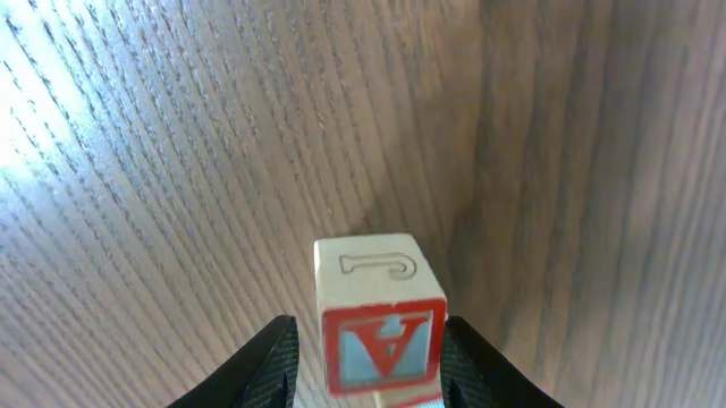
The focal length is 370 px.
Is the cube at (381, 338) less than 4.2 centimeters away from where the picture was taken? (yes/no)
No
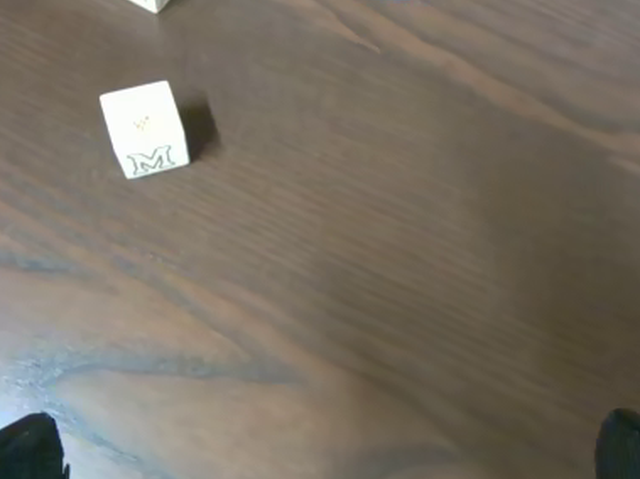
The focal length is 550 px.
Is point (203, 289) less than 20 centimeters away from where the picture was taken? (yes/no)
No
